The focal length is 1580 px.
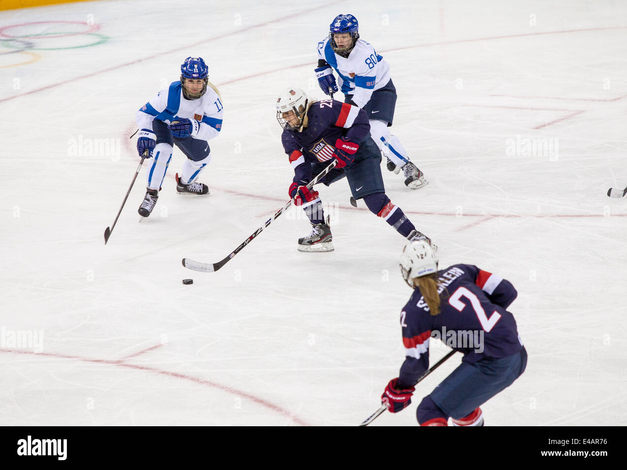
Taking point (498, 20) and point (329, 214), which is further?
point (498, 20)

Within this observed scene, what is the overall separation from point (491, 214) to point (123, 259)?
2.61 m

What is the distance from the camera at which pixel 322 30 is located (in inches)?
896

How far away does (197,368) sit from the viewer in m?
7.37

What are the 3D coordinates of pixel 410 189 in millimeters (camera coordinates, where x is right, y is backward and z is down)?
(745, -12110, -350)

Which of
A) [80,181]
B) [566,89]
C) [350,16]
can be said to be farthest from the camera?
[566,89]

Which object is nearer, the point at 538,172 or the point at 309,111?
the point at 309,111

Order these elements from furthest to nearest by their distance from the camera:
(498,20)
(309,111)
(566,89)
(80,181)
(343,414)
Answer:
(498,20)
(566,89)
(80,181)
(309,111)
(343,414)

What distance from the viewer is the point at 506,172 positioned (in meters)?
12.4

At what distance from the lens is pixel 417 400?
6661 millimetres

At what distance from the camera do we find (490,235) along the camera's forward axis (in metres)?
10.2

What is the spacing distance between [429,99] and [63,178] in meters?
4.60

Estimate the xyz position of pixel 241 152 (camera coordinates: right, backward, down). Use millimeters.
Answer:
(-650, -14164, -745)

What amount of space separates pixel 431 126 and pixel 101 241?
4.93 metres

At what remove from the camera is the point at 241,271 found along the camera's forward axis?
9.59m

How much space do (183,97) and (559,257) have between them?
3077 mm

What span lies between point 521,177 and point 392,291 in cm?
361

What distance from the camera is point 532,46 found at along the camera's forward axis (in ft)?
65.1

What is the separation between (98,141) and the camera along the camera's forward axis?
48.6ft

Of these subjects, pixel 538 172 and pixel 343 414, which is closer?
pixel 343 414

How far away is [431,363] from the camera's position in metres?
7.22

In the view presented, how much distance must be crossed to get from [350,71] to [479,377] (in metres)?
6.32

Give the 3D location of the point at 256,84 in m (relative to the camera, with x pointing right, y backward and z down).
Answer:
(-0.65, -18.02, -1.72)
